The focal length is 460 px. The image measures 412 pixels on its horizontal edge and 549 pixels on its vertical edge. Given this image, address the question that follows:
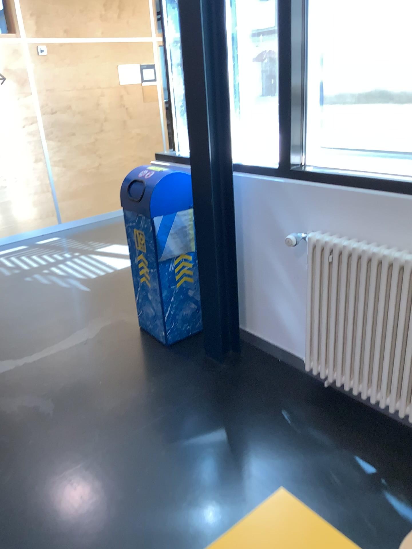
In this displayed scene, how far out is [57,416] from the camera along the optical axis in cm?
234

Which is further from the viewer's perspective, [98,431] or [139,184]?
[139,184]

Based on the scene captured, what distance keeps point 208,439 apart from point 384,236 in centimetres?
121

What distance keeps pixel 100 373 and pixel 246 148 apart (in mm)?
1521

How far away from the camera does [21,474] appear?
6.57 feet

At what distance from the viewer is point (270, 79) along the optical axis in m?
2.13

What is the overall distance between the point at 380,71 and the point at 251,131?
64cm

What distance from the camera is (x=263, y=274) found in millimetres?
2609

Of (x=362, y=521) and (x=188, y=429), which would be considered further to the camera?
(x=188, y=429)

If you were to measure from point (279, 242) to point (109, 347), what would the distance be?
130 centimetres

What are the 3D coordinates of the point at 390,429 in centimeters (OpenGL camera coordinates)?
(86, -75, -212)

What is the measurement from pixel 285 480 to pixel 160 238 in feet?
4.71

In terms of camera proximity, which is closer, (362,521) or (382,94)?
(362,521)

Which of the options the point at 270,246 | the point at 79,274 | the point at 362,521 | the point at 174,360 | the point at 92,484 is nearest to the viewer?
the point at 362,521

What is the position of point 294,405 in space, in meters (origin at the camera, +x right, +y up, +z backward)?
(0.45, -0.69, -2.31)

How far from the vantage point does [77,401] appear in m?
2.44

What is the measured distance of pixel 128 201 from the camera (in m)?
2.65

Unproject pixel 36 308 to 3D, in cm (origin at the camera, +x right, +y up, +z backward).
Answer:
(-130, -31, -354)

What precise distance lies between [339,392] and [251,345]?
656mm

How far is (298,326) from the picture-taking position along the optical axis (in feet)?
8.11

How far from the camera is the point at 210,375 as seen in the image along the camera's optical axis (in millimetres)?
2602

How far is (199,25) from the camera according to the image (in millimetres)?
2109

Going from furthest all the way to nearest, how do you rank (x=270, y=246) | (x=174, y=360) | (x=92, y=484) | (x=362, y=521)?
(x=174, y=360)
(x=270, y=246)
(x=92, y=484)
(x=362, y=521)
